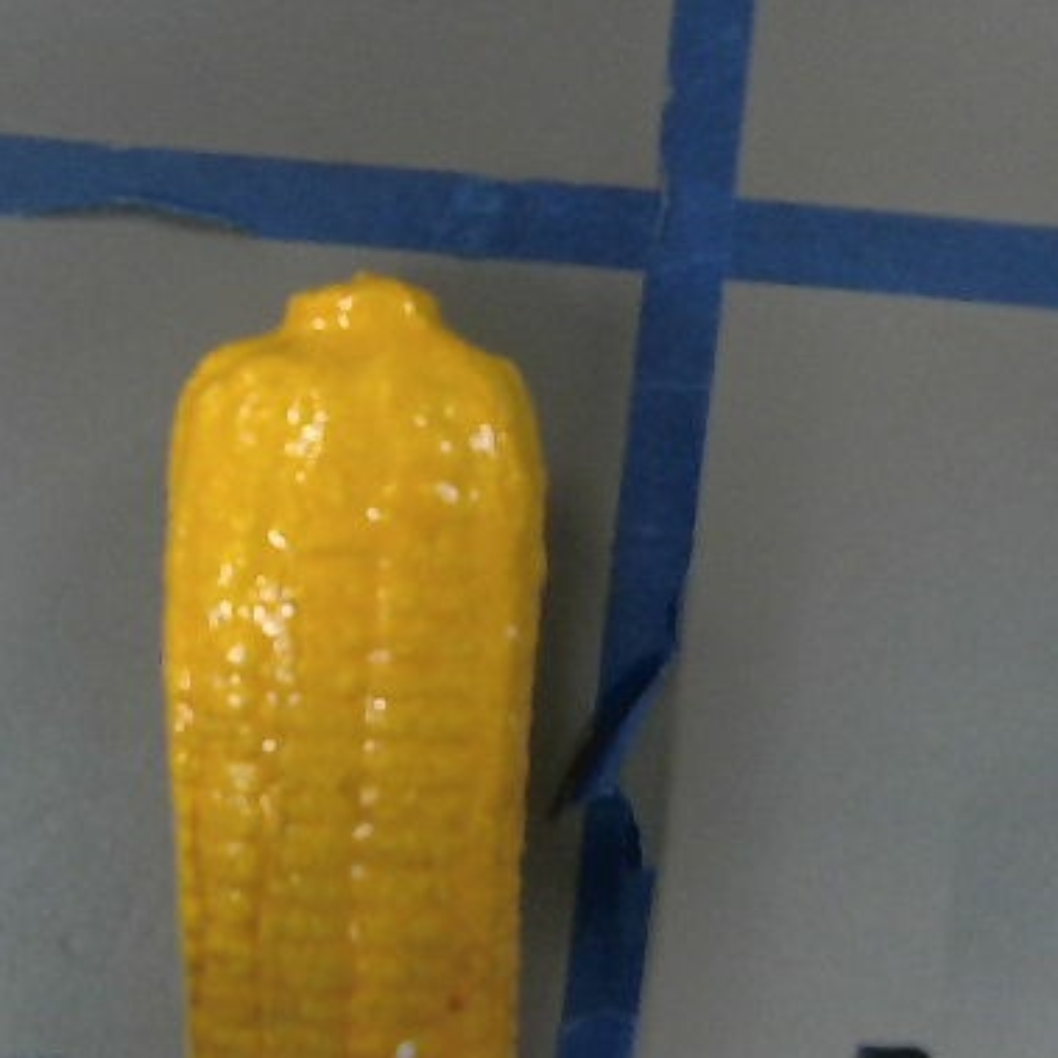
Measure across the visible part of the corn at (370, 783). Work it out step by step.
Actual span ≈ 3.6 cm
Opposite edges: (174, 783), (523, 783)
Span in the image = 523 - 174 = 349 px
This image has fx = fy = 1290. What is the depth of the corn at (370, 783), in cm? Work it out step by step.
Distance = focal length · actual span / span in the image = 1290 · 3.6 / 349 = 13.3 cm
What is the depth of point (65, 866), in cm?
17.2
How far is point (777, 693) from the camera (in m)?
0.165
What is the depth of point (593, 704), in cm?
16.6
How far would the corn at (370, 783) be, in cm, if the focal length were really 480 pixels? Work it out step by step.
Distance = focal length · actual span / span in the image = 480 · 3.6 / 349 = 5.0 cm
